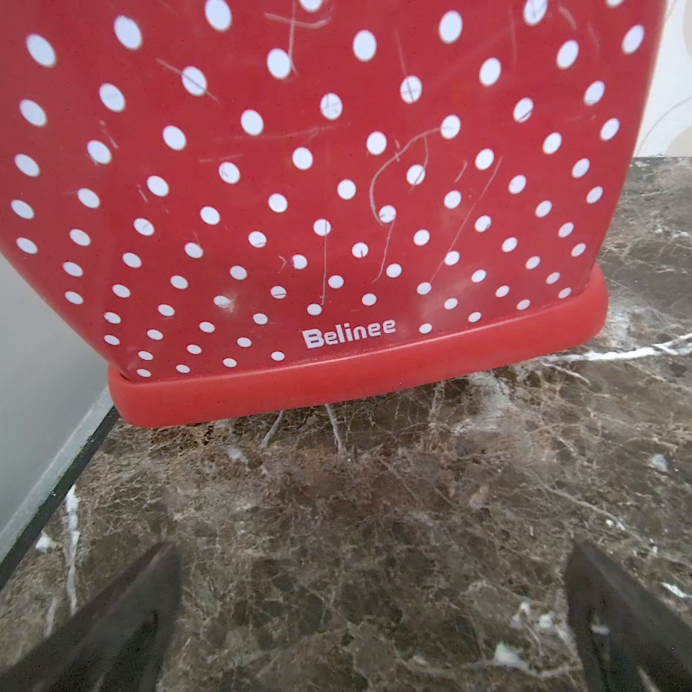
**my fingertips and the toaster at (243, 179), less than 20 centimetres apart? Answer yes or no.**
Yes.

